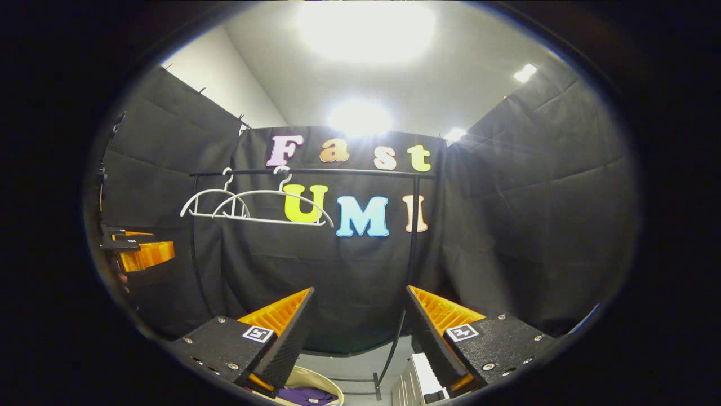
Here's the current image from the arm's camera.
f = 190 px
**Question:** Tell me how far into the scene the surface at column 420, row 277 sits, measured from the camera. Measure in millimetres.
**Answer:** 1141

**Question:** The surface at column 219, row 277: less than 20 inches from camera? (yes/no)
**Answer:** No.

